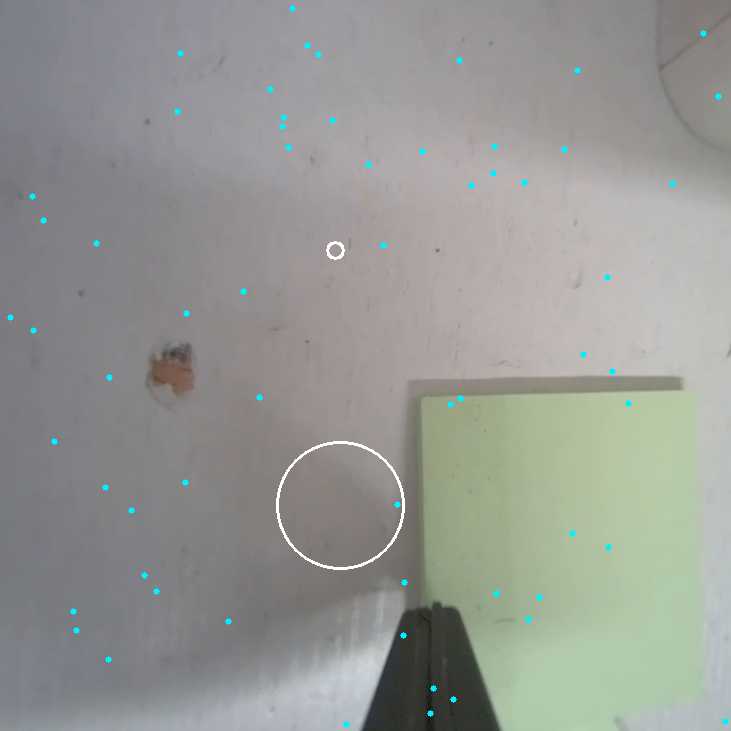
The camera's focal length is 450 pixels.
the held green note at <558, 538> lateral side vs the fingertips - Right
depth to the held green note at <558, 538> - 115 mm
